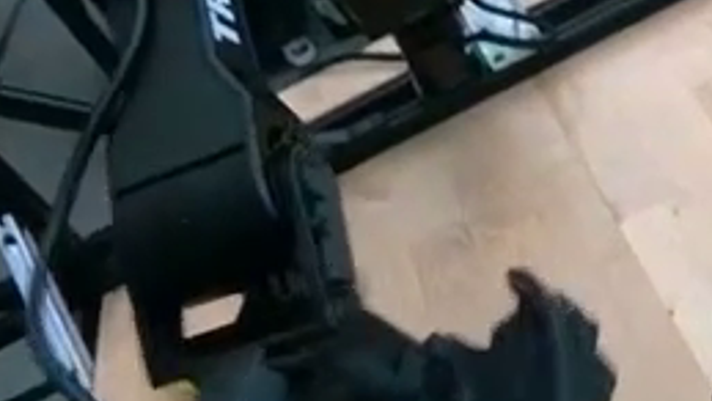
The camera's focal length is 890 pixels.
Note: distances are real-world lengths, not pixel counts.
Straight-line distance, pixel (78,314) to pixel (496,149): 39.2 centimeters.
The depth gap between pixel (531,215) and the farther pixel (78,314) is 19.4 centimeters.
Comparing how far pixel (419,221) and pixel (399,355) are from the camera, the farther is pixel (419,221).
Pixel (639,48) sits 70.1 centimeters from the camera.
The image puts pixel (496,149) at a depth of 69.4 centimeters.
From the look of it, pixel (405,1) is 69.0 centimeters from the camera.
Straight-line distance, pixel (531,215) to pixel (405,1): 19.4 centimeters.
